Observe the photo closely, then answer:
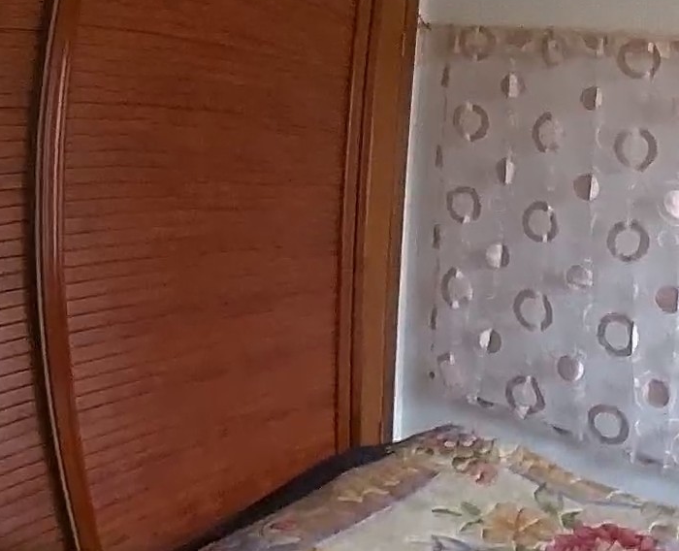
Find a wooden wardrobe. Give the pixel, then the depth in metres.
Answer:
(26, 213), 0.842 metres

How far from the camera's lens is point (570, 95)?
193.8 cm

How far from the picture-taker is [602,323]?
1900 millimetres

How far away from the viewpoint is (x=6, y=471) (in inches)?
32.25

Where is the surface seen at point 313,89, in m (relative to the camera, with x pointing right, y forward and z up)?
(-0.066, 1.231, 0.396)

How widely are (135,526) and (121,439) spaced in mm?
164

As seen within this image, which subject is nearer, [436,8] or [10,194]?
[10,194]

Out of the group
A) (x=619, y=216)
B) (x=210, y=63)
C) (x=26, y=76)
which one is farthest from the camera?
(x=619, y=216)

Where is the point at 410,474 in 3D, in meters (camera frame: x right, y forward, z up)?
(0.153, 1.254, -0.436)

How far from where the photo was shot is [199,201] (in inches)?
41.60

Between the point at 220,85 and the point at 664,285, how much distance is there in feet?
4.888

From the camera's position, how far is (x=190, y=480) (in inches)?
42.16

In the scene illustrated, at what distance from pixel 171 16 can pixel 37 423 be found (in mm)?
700

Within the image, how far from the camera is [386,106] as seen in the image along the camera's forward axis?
7.323 feet

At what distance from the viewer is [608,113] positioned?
1.852 meters

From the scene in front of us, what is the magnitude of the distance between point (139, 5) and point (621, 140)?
1.563 metres

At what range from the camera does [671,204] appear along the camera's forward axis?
67.97 inches

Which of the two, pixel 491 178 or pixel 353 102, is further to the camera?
pixel 491 178
